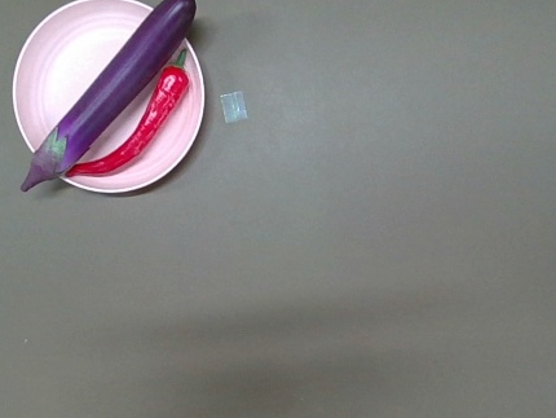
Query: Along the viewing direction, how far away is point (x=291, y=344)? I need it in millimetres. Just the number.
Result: 549
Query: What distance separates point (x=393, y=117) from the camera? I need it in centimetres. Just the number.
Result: 54.7
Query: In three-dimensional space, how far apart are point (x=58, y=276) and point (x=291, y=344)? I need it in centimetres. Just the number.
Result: 27.0
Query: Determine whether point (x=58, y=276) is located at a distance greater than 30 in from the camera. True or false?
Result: False
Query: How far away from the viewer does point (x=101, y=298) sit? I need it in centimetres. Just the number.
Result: 54.9
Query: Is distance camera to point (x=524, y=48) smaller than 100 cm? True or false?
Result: True
